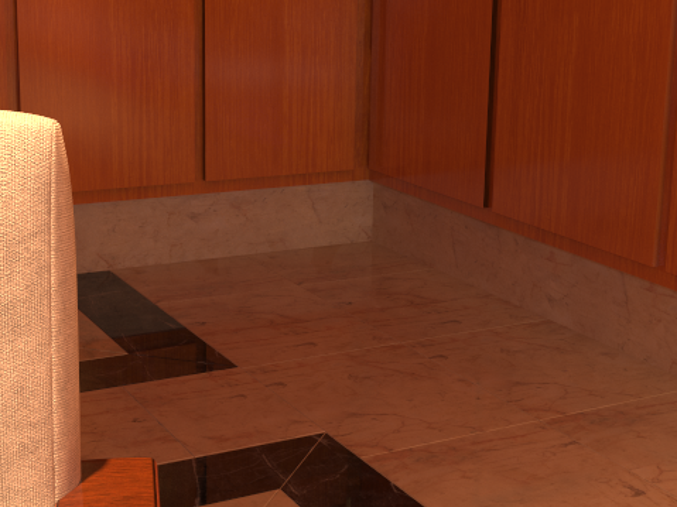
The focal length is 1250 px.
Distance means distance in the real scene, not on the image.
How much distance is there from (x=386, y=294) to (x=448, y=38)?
0.87 m

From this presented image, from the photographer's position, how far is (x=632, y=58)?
3.33 metres

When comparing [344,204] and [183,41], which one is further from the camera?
[344,204]

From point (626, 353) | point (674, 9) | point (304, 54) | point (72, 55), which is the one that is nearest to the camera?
point (674, 9)

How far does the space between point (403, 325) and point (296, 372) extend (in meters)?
0.52

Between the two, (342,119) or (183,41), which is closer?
(183,41)

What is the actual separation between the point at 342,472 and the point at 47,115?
1859 mm

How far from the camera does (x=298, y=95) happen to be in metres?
4.47

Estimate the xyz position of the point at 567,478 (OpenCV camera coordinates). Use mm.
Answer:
(500, 490, 2736)

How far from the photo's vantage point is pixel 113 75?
163 inches

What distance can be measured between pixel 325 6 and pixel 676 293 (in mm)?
1749

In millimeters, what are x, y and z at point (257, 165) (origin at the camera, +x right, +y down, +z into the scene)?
(-285, -312, 4453)

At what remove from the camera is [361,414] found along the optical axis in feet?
10.1

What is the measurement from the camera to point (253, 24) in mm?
4320

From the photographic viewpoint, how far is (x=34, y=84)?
4014 millimetres

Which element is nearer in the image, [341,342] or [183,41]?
[341,342]

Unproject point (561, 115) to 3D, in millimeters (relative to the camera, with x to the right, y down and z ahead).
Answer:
(652, -404, 3621)

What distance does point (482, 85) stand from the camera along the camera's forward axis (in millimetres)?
3958

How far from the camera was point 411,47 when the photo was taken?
4309 millimetres

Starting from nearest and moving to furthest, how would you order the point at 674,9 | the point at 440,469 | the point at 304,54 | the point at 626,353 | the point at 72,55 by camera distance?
the point at 440,469, the point at 674,9, the point at 626,353, the point at 72,55, the point at 304,54

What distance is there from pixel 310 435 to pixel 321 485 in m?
0.27

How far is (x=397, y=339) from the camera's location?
365 centimetres

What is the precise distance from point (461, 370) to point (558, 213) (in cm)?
61
